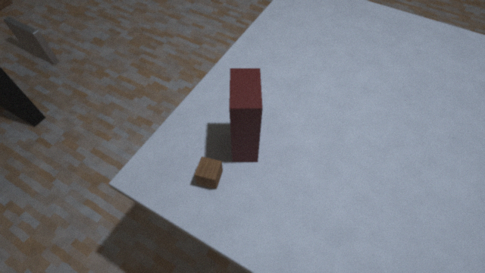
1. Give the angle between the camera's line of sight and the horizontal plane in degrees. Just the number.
56
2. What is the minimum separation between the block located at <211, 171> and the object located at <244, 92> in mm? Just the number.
34
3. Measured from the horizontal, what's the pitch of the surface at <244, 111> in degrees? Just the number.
88
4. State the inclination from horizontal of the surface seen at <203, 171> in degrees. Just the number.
0
